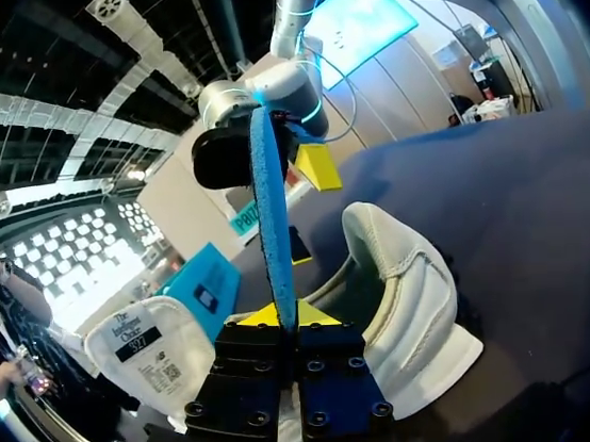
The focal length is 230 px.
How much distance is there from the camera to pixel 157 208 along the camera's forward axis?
2.317 m

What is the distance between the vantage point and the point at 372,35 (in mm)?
1252

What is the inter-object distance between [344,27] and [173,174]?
225.6 centimetres

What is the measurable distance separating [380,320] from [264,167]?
8.2 centimetres

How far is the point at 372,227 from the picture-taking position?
0.327 feet

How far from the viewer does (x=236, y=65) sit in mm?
5168

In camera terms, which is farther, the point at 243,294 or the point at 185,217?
the point at 185,217

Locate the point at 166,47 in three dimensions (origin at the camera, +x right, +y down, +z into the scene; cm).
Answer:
(-295.5, -400.0, 339.3)

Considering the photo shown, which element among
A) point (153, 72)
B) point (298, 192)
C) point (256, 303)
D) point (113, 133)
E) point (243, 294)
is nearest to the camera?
point (256, 303)

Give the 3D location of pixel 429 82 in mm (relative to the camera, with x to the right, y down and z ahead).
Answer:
(1562, -1571, 1879)

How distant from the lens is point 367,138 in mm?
2101

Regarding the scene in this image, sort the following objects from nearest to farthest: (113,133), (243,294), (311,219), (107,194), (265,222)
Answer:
(265,222), (243,294), (311,219), (113,133), (107,194)

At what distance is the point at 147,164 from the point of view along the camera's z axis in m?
6.239

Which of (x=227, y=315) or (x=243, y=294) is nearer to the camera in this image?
(x=227, y=315)

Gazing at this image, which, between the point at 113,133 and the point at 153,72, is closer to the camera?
the point at 153,72

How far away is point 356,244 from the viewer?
0.128 meters

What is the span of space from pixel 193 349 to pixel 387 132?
2.430 m

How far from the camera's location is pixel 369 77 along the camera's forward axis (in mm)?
1906

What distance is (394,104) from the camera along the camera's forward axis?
2012mm

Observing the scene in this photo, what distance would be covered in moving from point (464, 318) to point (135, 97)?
21.742 ft

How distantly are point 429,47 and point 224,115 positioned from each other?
3.064 m

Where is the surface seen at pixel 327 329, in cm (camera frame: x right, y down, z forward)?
(1.3, 4.4, 8.3)

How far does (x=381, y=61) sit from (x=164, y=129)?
20.618 feet
